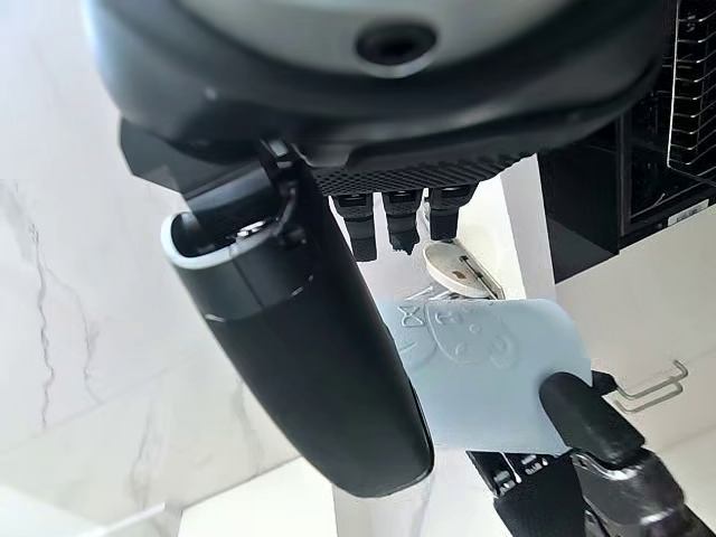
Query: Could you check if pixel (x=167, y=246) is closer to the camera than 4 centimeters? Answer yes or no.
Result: No
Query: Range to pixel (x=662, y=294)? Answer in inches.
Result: I'd say 19.9 inches.
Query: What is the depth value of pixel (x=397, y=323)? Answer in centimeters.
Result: Somewhere near 17.4 centimeters.
